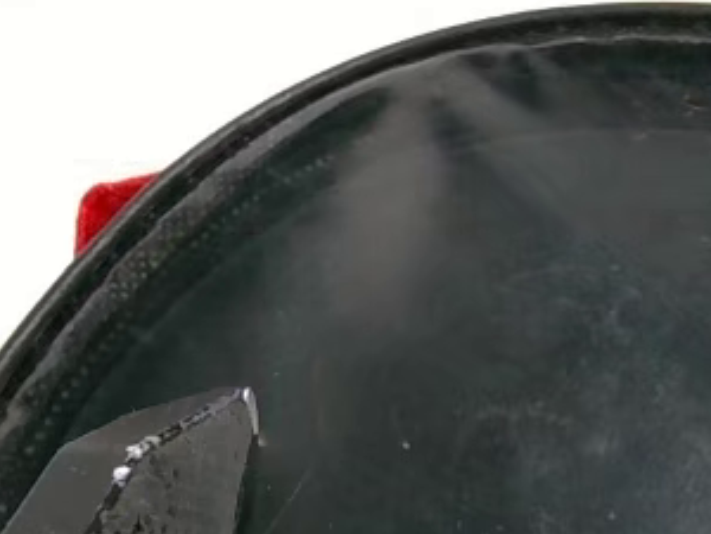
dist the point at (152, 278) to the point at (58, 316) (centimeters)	1.2
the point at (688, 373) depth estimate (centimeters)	10.7
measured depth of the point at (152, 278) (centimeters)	11.9
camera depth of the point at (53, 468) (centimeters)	7.8
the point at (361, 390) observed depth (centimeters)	11.2
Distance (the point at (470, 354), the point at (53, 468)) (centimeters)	5.2
